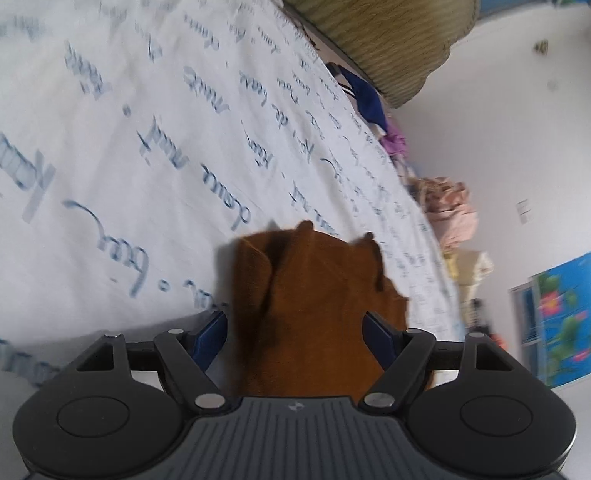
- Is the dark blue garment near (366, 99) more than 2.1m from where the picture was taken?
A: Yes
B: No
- B
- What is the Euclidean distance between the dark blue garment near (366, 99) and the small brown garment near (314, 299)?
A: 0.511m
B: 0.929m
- B
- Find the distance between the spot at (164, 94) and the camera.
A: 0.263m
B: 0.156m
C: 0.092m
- B
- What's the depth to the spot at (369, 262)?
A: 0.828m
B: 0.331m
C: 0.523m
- B
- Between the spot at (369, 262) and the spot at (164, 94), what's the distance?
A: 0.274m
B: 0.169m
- A
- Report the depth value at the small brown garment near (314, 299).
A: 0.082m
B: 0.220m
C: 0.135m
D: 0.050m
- B
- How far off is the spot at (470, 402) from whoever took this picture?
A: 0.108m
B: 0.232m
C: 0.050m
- C
